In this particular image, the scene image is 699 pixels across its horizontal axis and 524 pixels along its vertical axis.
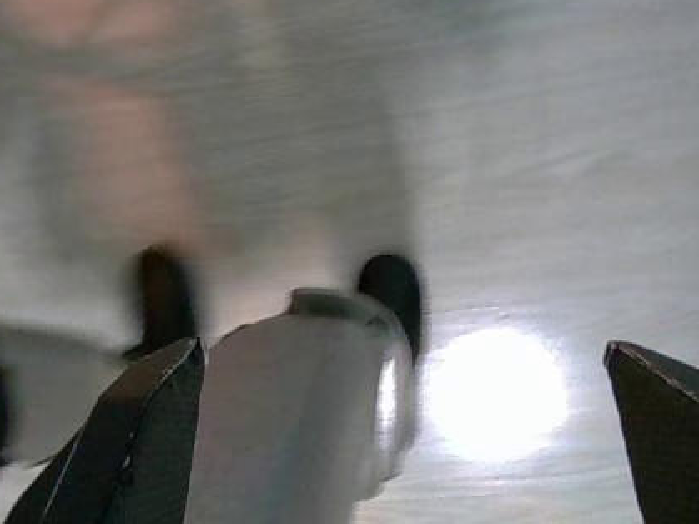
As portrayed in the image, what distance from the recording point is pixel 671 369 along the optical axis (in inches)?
3.77

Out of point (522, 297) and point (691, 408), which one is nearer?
point (691, 408)

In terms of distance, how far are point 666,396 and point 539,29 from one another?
56.0 cm

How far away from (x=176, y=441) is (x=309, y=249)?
1.758 feet

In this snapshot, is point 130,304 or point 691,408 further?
point 130,304

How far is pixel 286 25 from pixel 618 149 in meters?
0.317

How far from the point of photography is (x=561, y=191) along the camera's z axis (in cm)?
59.7

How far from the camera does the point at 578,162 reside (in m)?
0.594

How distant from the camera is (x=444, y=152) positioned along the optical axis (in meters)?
0.607

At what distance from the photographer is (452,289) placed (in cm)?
61.2

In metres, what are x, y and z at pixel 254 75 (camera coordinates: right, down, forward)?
(-0.088, -0.172, 0.628)

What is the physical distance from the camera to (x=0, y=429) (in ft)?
1.142

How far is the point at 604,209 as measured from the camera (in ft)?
1.948

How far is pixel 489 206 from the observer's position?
1.985ft

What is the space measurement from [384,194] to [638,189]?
0.730ft

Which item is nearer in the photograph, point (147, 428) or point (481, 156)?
point (147, 428)

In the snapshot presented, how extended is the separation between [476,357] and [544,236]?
12.6 cm

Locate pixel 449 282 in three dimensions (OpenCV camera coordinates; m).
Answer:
(0.091, 0.019, 0.612)

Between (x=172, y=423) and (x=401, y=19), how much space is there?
0.571 metres

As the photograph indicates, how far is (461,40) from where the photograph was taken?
0.600 metres

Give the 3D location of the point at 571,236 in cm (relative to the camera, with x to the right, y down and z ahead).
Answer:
(19.7, -2.3, 59.8)
